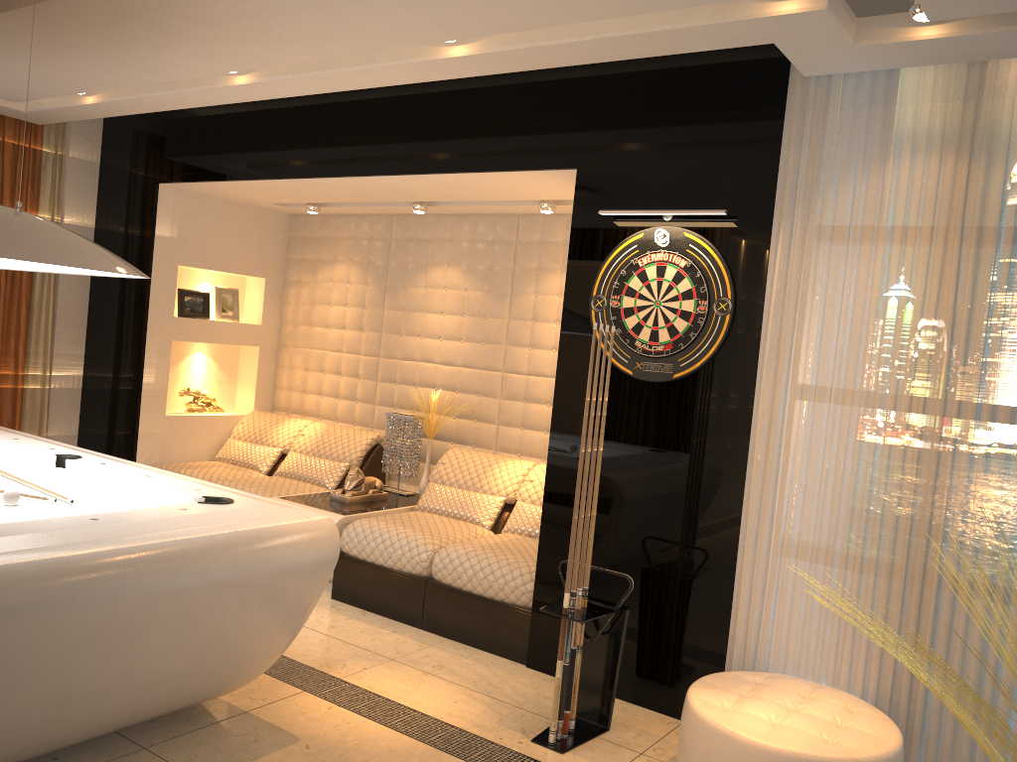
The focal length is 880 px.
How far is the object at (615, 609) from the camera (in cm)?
349.7
